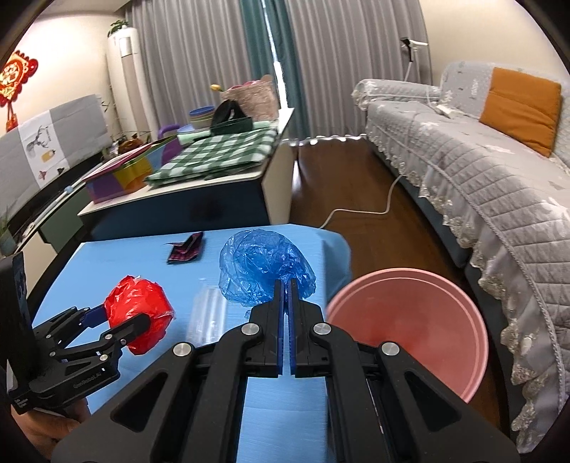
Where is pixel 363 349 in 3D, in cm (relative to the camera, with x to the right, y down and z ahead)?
(3.0, 4.4, 7.2)

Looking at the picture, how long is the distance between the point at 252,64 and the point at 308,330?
221.1 centimetres

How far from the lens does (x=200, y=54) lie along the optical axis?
1493 mm

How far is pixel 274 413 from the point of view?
6.18 inches

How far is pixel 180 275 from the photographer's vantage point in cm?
32.7

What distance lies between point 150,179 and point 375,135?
53.09 inches

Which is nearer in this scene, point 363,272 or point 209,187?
point 209,187

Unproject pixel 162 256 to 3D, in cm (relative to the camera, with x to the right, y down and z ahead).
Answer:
(-23.6, 4.4, 37.4)

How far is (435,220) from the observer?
0.66 meters

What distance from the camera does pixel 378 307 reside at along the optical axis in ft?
1.11

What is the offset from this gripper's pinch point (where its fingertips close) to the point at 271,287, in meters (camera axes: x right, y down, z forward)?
(-0.009, -0.004, 0.002)

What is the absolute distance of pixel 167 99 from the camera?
178.2cm

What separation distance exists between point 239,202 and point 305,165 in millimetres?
1204

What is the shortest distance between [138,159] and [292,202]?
772 mm

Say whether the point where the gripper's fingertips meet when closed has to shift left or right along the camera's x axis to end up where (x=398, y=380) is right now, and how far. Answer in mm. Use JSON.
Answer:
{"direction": "right", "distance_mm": 34}

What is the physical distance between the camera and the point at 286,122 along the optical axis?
2.533 feet

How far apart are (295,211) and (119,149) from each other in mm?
769

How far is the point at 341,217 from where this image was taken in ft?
3.01

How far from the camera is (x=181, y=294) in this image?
0.29 meters

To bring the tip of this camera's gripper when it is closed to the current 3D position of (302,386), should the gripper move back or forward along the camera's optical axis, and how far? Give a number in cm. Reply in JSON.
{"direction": "forward", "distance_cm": 4.8}

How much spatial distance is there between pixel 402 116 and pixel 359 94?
753 millimetres

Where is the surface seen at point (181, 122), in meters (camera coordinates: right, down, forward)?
(-1.117, -1.207, 1.957)

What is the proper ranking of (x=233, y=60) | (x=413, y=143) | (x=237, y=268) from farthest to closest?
(x=233, y=60), (x=413, y=143), (x=237, y=268)

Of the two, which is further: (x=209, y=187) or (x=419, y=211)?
(x=419, y=211)

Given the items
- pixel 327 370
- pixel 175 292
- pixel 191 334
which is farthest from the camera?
pixel 175 292

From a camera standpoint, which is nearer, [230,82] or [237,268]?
[237,268]

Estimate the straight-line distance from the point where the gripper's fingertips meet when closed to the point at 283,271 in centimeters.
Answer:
1.4
